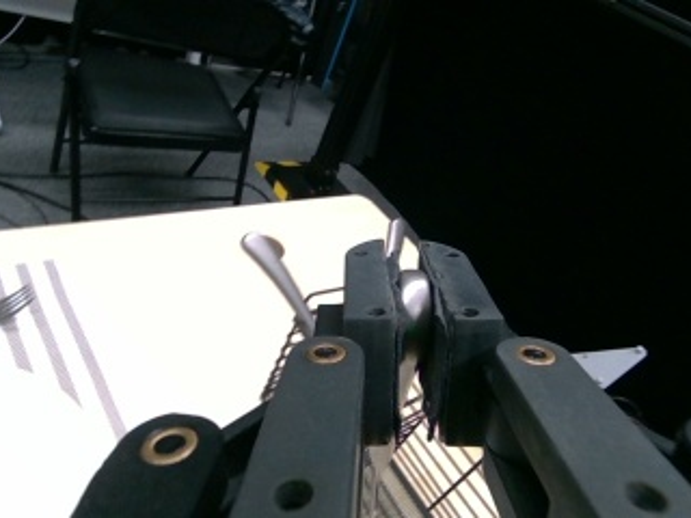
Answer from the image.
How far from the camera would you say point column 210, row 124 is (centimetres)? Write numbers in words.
One hundred twenty centimetres
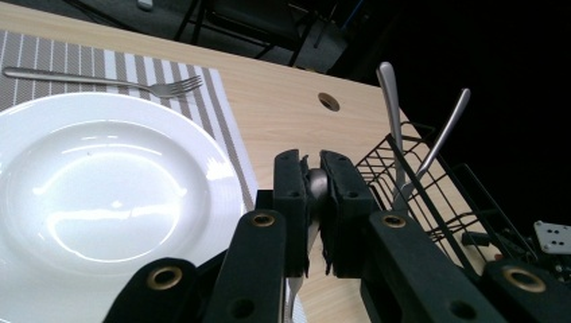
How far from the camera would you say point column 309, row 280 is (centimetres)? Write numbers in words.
Thirty-one centimetres
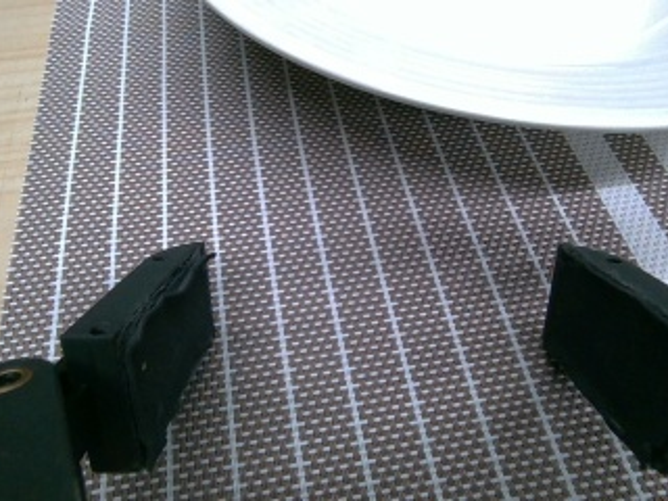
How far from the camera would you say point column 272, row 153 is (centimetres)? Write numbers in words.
Thirteen centimetres
